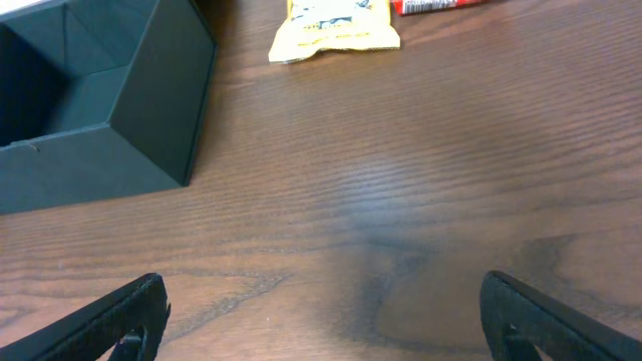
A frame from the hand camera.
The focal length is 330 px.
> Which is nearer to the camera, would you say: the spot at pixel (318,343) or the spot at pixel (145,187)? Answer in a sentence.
The spot at pixel (318,343) is closer.
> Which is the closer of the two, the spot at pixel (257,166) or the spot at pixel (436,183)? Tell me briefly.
Going with the spot at pixel (436,183).
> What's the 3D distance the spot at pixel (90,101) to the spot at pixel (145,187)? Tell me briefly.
Roughly 17.0 centimetres in a straight line.
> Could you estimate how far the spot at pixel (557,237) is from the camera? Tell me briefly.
17.2 centimetres.
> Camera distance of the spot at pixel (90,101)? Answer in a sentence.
The spot at pixel (90,101) sits about 34.5 centimetres away.
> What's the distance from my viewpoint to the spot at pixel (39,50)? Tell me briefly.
About 34.4 centimetres.
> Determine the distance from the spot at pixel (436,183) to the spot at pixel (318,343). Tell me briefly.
Somewhere around 11.8 centimetres.
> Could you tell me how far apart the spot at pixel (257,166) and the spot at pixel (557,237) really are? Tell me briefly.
Looks like 19.3 centimetres.
